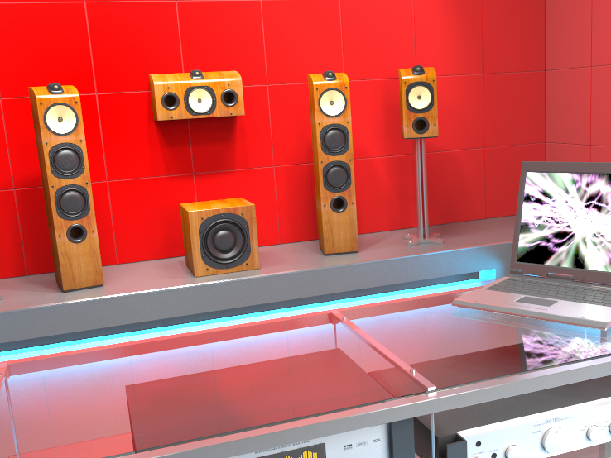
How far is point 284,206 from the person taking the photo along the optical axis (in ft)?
15.4

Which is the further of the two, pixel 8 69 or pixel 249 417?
pixel 8 69

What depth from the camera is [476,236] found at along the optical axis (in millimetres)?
4555

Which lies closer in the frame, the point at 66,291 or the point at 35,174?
the point at 66,291

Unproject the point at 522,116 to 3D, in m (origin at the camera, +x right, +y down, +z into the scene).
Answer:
(1.52, -0.79, 5.09)

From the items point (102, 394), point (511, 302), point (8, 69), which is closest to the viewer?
point (102, 394)

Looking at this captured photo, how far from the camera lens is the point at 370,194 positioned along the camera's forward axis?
15.9 ft

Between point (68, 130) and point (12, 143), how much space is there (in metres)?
0.63

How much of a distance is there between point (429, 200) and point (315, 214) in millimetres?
813

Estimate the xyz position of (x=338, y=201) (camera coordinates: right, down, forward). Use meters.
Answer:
(0.20, -0.17, 4.47)

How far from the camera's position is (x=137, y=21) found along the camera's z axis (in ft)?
14.1

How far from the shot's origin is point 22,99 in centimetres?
418

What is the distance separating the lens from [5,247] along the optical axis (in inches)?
168

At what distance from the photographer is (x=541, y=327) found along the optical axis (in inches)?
55.1

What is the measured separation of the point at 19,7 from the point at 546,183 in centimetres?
338

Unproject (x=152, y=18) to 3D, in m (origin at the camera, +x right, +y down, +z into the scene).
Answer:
(-0.87, -1.21, 4.31)

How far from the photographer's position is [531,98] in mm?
5092

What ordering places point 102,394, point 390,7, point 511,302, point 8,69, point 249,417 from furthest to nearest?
point 390,7 > point 8,69 > point 511,302 > point 102,394 > point 249,417

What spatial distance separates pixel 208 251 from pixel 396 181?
1.51 m

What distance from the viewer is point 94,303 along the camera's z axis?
12.0ft

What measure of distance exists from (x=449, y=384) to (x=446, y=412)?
0.19 m

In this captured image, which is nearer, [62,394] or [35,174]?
[62,394]

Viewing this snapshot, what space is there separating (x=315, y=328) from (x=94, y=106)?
317 centimetres
